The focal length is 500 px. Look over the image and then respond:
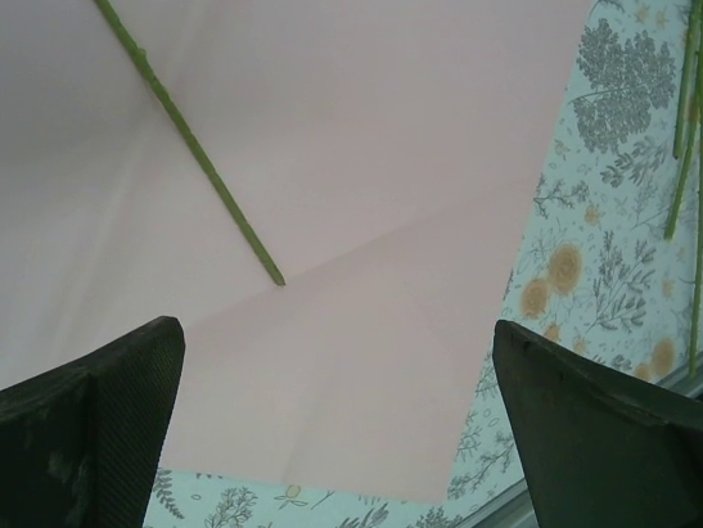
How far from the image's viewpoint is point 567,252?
1.330 feet

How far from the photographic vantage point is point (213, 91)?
0.815ft

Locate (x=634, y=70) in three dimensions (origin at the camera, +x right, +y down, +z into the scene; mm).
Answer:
(242, -166, 438)

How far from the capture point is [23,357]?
212mm

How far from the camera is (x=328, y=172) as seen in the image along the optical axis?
0.29m

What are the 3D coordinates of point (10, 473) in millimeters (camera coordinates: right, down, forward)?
(-50, 31, 72)

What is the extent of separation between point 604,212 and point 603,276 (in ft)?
0.18

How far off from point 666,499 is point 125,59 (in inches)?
9.78

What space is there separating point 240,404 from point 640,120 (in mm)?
413

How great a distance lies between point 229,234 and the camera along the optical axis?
25.7cm

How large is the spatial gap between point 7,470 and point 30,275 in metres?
0.17

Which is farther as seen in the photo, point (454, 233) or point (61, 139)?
point (454, 233)

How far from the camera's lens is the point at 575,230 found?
1.341 ft

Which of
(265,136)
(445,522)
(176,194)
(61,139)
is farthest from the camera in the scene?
(445,522)

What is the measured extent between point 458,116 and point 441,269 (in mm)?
102

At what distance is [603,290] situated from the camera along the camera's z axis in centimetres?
43.6

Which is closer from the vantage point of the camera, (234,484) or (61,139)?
(61,139)

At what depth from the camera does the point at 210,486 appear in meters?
0.26

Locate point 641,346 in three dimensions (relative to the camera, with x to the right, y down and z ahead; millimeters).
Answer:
(269, 76, 474)

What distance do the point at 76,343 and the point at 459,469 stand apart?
26.7cm

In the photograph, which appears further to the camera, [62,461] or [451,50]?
[451,50]

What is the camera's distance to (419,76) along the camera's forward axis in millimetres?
315

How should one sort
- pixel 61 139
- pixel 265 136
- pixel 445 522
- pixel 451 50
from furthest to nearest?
pixel 445 522, pixel 451 50, pixel 265 136, pixel 61 139
